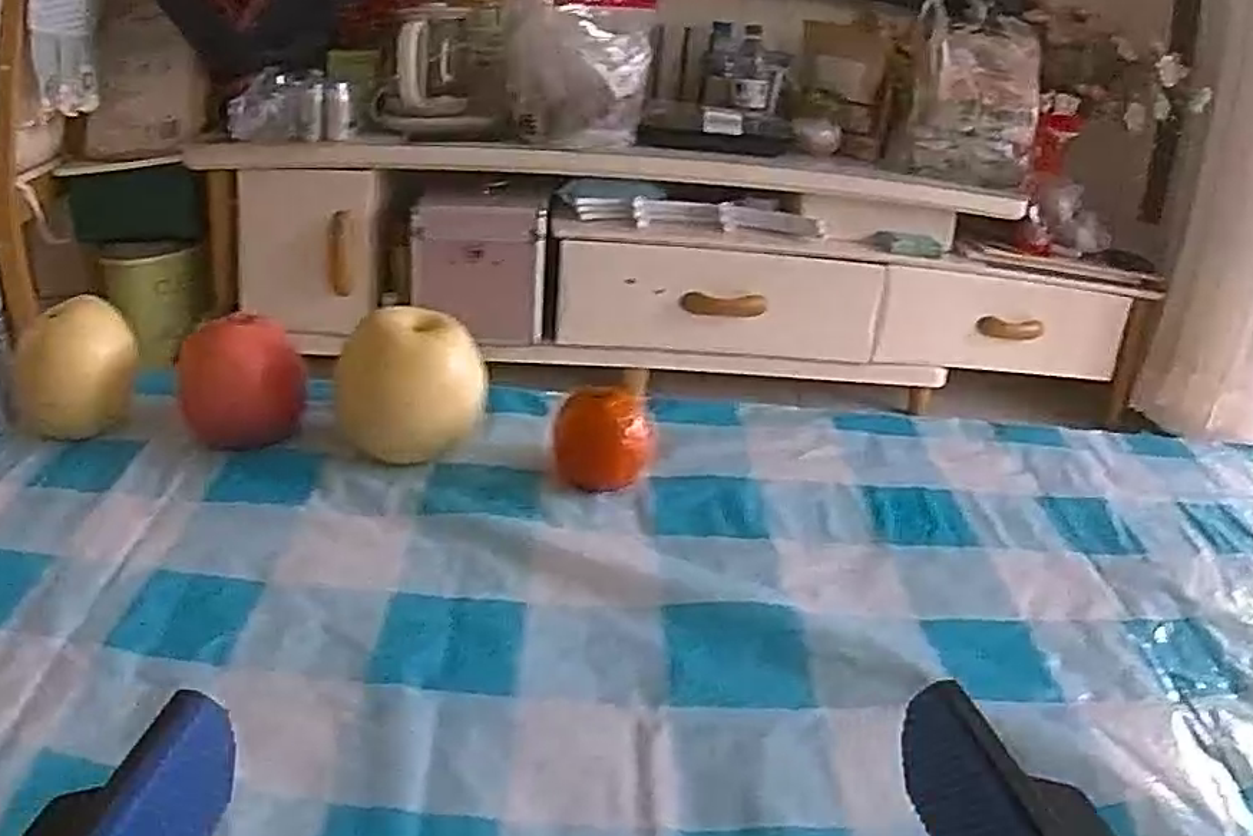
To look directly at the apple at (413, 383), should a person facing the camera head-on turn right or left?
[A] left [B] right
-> [B]
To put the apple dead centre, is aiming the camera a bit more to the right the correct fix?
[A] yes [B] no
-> [B]
